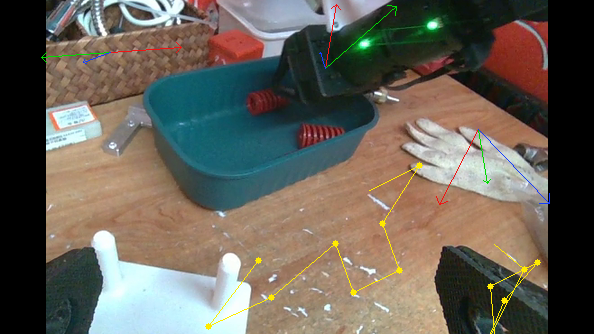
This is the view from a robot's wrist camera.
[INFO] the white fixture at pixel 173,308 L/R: left
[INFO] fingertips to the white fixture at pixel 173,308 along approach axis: 10.0 centimetres
